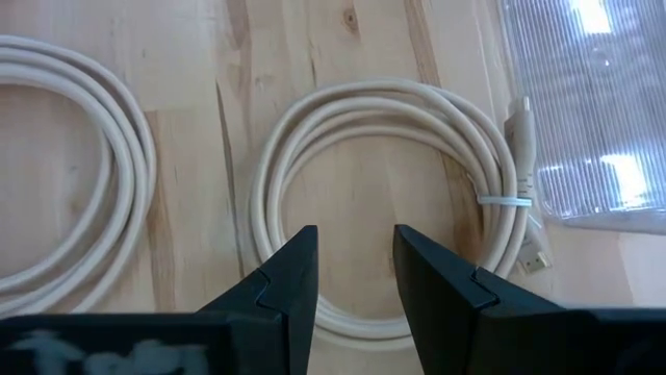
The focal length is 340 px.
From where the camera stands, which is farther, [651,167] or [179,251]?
[651,167]

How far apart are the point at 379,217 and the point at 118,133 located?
0.146 m

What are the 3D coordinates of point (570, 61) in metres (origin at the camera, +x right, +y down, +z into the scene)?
(0.155, -0.081, 0.217)

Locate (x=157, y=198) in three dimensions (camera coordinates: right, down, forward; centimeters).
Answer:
(-9.1, 0.6, 17.6)

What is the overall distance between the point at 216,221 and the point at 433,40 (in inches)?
6.62

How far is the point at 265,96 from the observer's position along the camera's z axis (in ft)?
0.629

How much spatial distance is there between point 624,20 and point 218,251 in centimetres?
30.1

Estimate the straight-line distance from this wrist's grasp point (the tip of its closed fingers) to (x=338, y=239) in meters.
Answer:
0.074

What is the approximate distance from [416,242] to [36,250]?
0.184 metres

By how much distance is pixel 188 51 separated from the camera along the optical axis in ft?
0.628

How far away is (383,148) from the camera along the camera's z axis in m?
0.194

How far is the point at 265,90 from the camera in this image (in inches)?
7.58

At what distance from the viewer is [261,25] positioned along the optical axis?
0.199m

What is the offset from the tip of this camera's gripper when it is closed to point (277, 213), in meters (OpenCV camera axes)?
(-0.039, -0.005, 0.071)

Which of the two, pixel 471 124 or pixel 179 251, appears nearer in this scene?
pixel 179 251

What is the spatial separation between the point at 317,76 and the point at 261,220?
89 millimetres

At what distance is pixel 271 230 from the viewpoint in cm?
17.8

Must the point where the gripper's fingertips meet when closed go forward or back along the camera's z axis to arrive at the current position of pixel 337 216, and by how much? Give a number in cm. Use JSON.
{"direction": "forward", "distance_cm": 7.5}

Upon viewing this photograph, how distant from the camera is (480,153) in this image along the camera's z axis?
0.192m

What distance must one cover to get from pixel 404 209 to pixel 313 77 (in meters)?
0.092

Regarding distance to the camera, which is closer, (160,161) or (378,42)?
(160,161)

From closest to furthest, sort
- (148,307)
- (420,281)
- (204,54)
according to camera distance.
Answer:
(420,281)
(148,307)
(204,54)

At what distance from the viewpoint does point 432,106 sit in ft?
0.649

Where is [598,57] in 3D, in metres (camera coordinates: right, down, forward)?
(0.176, -0.085, 0.220)

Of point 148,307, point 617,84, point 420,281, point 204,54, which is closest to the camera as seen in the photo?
point 420,281

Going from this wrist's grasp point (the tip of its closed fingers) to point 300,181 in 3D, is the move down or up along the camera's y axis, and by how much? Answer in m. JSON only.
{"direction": "up", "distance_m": 0.021}

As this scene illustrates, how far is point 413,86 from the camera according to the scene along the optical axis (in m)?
0.194
